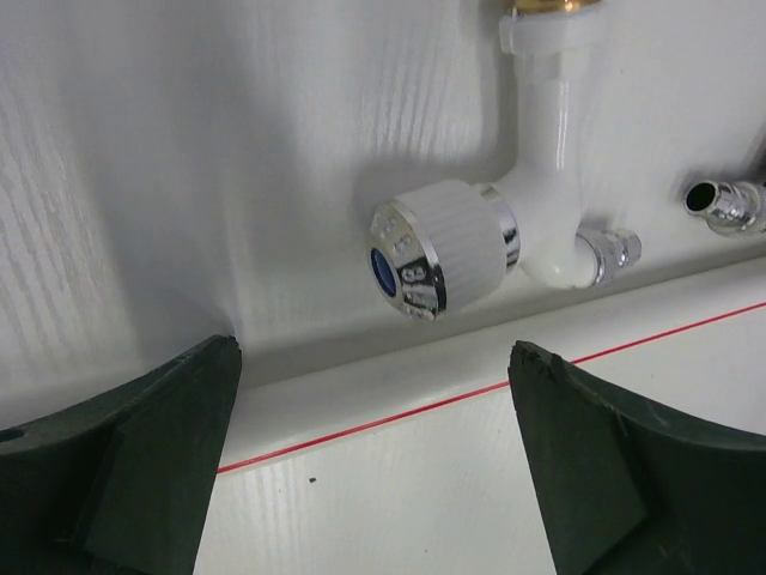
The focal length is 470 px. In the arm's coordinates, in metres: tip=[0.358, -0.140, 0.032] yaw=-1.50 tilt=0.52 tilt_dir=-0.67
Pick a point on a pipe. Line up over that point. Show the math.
Pipe: pixel (733, 209)
Where the gripper would land: (357, 322)
Error right in the picture ≈ 0.152 m
Error up in the picture ≈ 0.027 m
Picture right, in the arm's axes = (cos(yaw), sin(yaw)) = (cos(-1.50), sin(-1.50)) = (0.071, -0.997)
Picture up, in the arm's axes = (-sin(yaw), cos(yaw)) = (0.997, 0.071)
Move = error right · picture right + error up · picture up = 0.152 · (0.071, -0.997) + 0.027 · (0.997, 0.071) = (0.038, -0.150) m
New position = tip + move = (0.358, -0.140) + (0.038, -0.150) = (0.396, -0.290) m
Length of the move = √(0.038² + (-0.150)²) = 0.155 m
Already lined up (within 0.02 m)? 0.155 ≥ 0.02, so no
